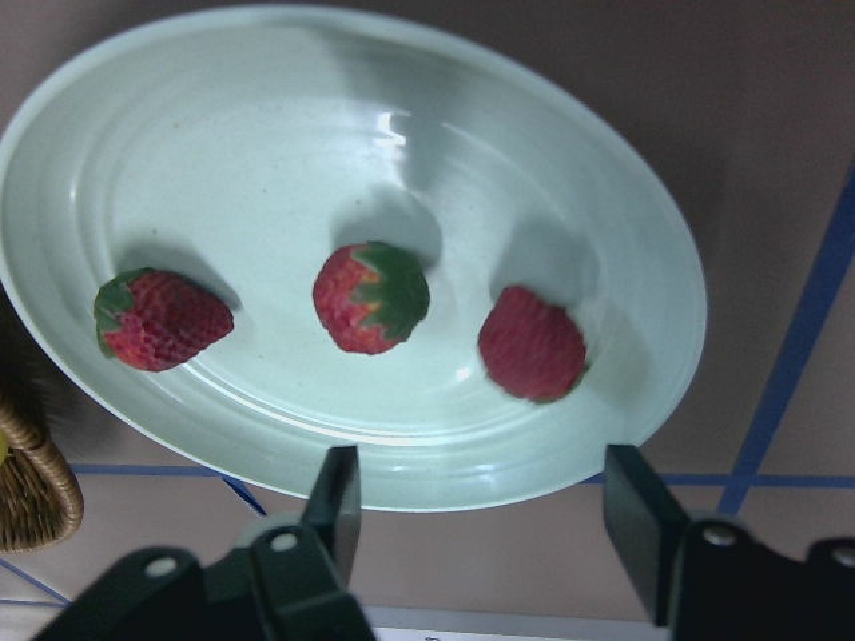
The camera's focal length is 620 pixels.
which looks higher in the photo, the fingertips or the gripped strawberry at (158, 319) The gripped strawberry at (158, 319).
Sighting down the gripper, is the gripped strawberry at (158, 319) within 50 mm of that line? No
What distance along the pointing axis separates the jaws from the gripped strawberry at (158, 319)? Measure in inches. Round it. Roughly 1 in.
